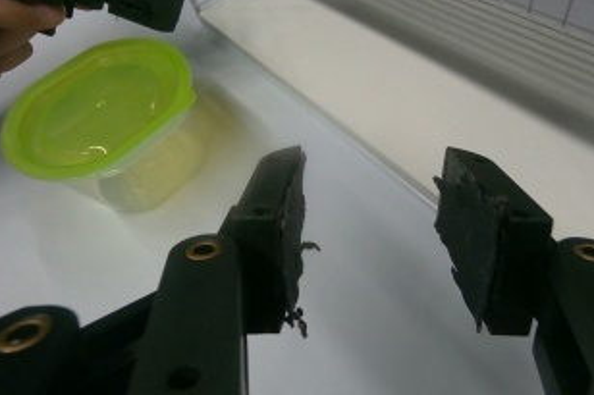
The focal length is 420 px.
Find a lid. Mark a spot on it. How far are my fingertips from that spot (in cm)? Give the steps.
Where the fingertips would meet: pixel (363, 195), depth ≈ 11.2 cm
Lid: pixel (97, 106), depth ≈ 23.1 cm
Ahead = object depth - fingertip depth = 23.1 - 11.2 = 11.9 cm
Right of the fingertips ≈ -13.8 cm
Down from the fingertips ≈ -4.0 cm
Total distance = √(ahead² + right² + down²) = √(11.9² + (-13.8)² + (-4.0)²) = 18.7 cm
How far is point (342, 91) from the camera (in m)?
0.27
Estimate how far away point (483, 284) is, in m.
0.08
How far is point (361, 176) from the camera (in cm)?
24.5
